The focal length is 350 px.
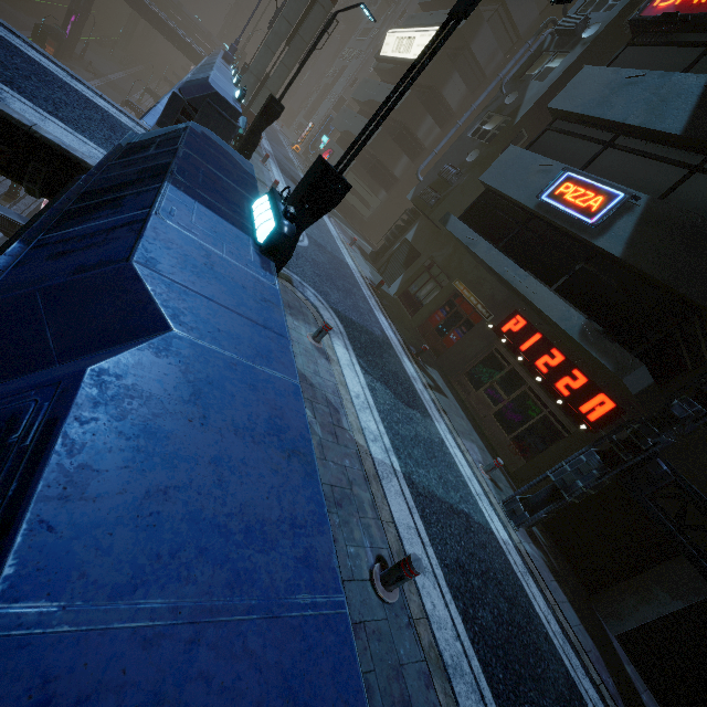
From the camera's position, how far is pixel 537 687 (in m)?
5.20

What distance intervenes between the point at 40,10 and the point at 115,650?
91.0m

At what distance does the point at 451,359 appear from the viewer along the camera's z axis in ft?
48.0

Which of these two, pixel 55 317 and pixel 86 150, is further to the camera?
pixel 86 150

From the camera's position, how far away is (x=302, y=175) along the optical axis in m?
28.8

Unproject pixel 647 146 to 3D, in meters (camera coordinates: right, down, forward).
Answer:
(7.87, -5.54, 9.45)

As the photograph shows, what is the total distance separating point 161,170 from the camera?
367cm

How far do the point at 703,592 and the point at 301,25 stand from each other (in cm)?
3129

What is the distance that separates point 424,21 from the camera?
93.3ft

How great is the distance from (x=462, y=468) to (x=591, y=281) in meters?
5.87

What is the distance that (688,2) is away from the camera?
9844mm

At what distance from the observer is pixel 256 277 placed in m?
3.26

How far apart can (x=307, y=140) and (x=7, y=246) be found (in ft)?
176

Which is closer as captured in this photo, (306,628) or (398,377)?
(306,628)

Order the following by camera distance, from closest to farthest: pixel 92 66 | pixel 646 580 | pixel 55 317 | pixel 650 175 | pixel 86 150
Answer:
pixel 55 317 < pixel 86 150 < pixel 646 580 < pixel 650 175 < pixel 92 66

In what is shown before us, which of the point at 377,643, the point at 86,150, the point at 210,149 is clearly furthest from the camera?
the point at 86,150

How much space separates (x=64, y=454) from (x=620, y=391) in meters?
12.2

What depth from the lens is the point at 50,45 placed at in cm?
3925

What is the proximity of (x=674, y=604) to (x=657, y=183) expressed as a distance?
985cm

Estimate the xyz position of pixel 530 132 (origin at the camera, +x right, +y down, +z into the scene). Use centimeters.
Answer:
(786, -982, 1567)

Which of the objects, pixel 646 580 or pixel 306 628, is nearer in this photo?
pixel 306 628

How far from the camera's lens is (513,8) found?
77.5 feet

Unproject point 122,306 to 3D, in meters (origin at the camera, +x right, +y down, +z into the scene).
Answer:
(-1.33, -0.27, 2.04)
